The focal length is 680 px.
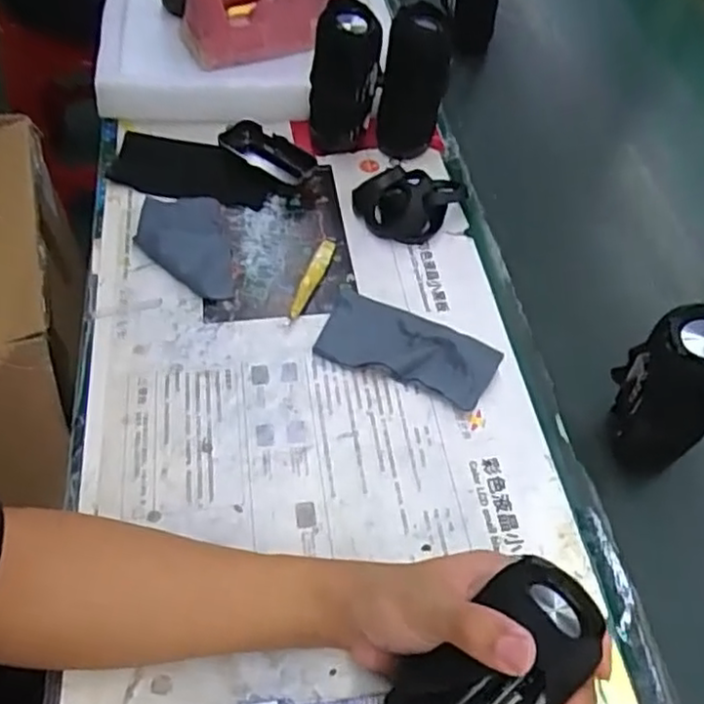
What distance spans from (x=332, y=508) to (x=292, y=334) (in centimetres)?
17.3

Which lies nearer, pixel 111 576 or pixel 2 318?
pixel 111 576

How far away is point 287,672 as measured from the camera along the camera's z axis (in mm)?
448

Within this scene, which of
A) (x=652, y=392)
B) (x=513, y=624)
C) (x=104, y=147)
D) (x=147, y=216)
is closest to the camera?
(x=513, y=624)

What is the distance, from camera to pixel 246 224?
700mm

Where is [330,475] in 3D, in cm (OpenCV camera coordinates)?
(-1.7, 9.7, 53.1)

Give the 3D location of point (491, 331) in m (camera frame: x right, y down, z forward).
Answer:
(0.128, -0.019, 0.618)

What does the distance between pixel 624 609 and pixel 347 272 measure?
0.374 metres

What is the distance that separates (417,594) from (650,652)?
7.52 inches

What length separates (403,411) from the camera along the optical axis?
570 mm

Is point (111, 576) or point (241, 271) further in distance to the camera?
point (241, 271)

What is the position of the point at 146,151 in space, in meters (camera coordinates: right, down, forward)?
(-0.225, -0.220, 0.742)

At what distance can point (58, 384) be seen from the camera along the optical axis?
0.660 metres

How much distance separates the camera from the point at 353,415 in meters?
0.566

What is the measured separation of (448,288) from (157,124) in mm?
402

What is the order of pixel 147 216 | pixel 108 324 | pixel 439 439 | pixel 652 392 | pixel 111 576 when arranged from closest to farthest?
pixel 111 576, pixel 652 392, pixel 439 439, pixel 108 324, pixel 147 216

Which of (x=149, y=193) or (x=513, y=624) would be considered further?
(x=149, y=193)

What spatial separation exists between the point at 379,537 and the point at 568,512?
0.481 feet

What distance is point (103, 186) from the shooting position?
28.18 inches

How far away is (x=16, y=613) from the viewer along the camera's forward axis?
407mm

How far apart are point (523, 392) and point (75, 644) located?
1.292ft

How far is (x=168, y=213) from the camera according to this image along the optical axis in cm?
69.3

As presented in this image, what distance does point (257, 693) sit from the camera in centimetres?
43.5
